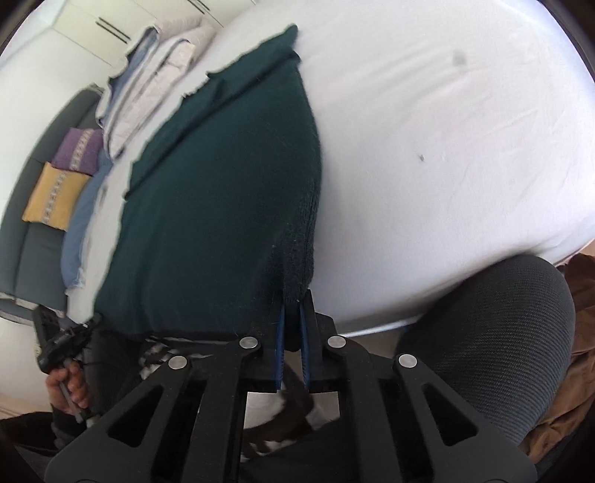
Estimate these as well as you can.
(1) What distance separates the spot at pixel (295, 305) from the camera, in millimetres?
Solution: Around 116 millimetres.
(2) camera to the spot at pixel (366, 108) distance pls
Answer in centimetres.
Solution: Around 19.3 centimetres.
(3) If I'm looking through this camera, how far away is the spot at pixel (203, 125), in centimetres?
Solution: Around 34.9 centimetres.
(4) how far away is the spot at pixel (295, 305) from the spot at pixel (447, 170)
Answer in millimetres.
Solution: Around 139 millimetres.
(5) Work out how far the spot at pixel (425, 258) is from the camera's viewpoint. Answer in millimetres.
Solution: Around 133 millimetres.
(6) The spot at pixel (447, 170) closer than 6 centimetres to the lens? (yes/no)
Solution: No.
